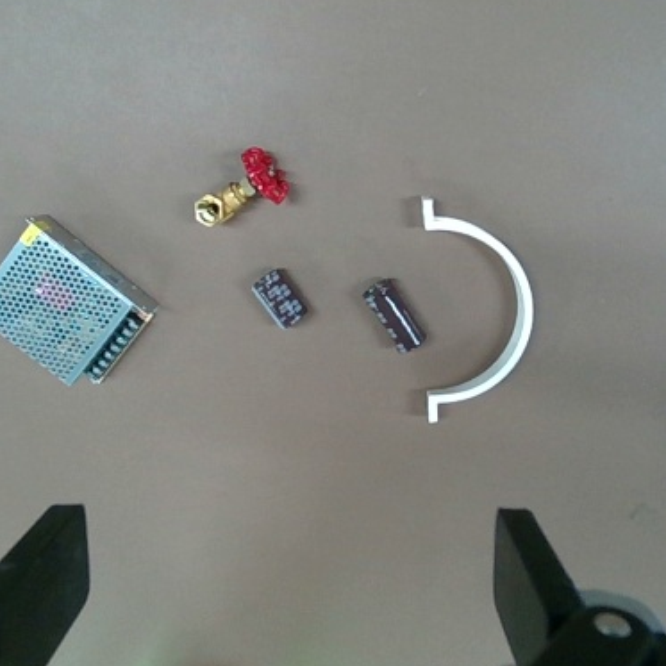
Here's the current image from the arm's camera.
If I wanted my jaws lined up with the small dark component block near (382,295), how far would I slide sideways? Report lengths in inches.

2in right

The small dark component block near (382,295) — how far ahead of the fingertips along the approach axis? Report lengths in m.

0.43m

